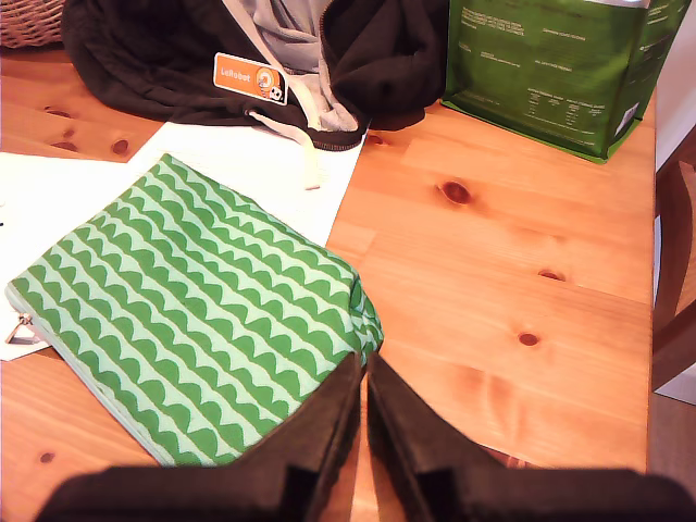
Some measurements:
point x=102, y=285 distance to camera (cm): 31.5
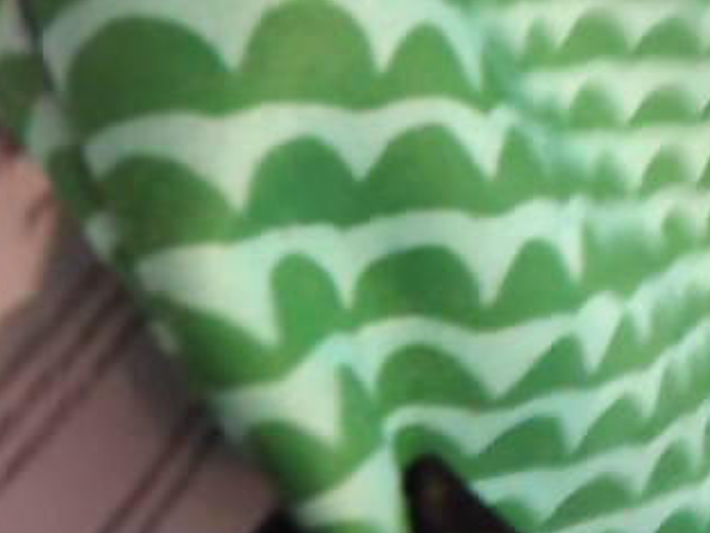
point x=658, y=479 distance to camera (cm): 16.9
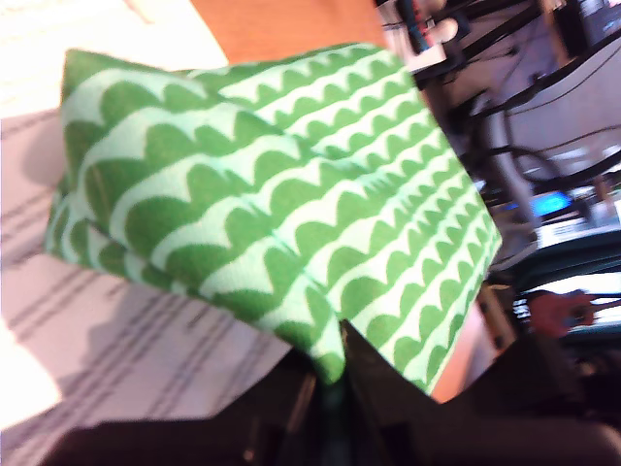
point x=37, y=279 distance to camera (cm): 13.5
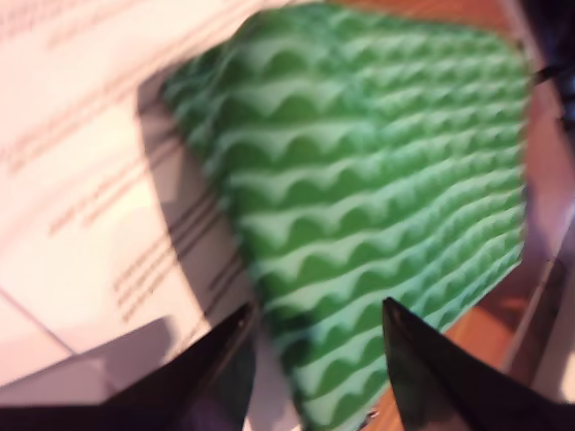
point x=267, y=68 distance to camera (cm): 14.9
